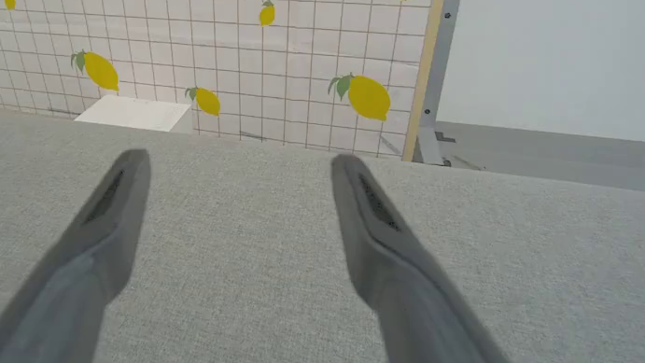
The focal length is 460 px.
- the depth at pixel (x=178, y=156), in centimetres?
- 40.6 centimetres
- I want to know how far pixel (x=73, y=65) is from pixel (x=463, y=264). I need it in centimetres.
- 95.5 centimetres
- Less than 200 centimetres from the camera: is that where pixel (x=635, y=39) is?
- yep
